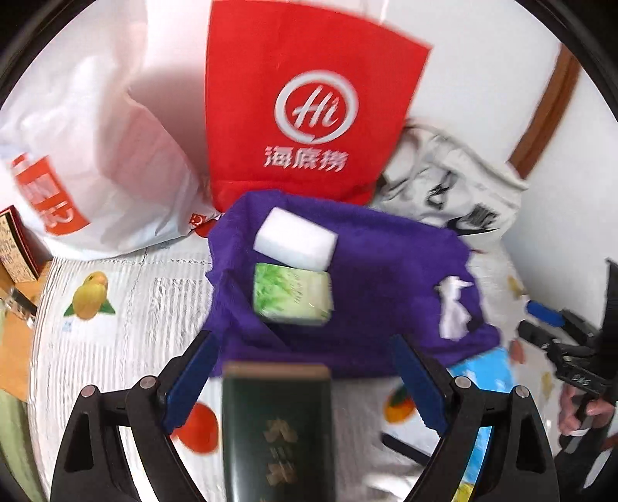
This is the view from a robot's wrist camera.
Let me know the depth of point [499, 175].
A: 28.6 cm
B: 19.2 cm
C: 12.9 cm
D: 8.7 cm
A
What's the camera's distance to point [448, 139]?
A: 48.7 cm
B: 12.8 cm
C: 94.9 cm
D: 25.0 cm
D
Is point [203, 395] or is point [280, 195] the farther one from the camera?
A: point [203, 395]
B: point [280, 195]
B
